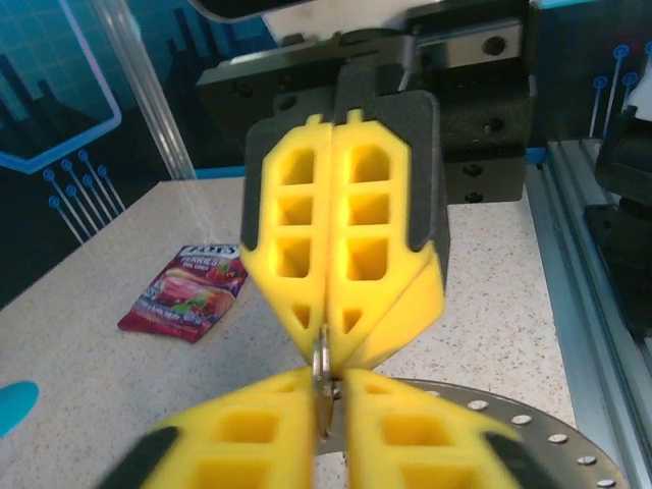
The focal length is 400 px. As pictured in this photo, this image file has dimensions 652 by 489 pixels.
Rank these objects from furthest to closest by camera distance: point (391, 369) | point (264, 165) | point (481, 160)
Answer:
point (391, 369)
point (481, 160)
point (264, 165)

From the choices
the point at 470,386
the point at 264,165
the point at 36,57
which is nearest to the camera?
the point at 264,165

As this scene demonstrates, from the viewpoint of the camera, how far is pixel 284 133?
109 mm

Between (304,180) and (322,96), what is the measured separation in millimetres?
26

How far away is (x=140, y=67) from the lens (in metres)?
0.756

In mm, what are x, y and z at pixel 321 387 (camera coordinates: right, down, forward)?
(-1, 31, 86)

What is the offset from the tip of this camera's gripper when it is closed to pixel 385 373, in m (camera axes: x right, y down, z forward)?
(0.051, 0.079, 0.255)

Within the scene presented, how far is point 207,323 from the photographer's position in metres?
0.433

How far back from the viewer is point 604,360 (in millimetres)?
324

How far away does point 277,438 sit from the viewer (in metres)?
0.063

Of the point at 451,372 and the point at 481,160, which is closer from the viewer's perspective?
the point at 481,160

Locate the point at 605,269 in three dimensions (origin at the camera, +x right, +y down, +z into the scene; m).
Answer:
(0.278, 0.025, 0.391)

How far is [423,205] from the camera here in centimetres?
9.1

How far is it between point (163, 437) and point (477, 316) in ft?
1.187

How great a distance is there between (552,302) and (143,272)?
0.517 metres

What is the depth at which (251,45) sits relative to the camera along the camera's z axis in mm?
694

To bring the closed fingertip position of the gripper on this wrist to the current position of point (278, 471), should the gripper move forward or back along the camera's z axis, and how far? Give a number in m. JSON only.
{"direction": "back", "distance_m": 0.038}

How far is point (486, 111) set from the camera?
121mm

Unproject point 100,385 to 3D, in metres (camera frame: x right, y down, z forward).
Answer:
(-0.233, 0.146, 0.405)

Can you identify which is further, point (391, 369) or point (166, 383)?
point (166, 383)

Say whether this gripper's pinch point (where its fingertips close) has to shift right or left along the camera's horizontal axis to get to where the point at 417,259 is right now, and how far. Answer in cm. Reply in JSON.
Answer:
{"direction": "right", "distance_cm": 1.9}

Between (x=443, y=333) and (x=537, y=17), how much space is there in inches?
12.07

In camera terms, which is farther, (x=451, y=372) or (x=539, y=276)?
(x=539, y=276)

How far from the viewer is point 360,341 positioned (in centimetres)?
9.1

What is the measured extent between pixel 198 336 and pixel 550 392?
335 mm

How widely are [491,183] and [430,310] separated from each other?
62 millimetres

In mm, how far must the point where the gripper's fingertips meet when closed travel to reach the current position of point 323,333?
13
